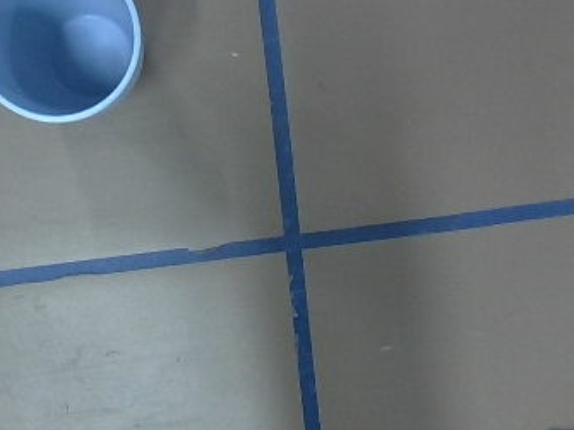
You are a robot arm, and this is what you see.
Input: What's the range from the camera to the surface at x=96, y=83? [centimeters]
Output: 46 centimeters
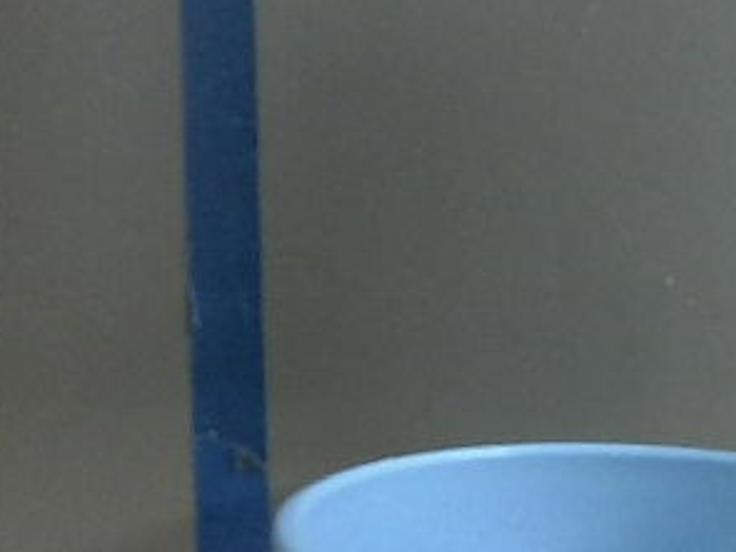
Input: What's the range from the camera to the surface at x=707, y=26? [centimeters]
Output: 17 centimeters
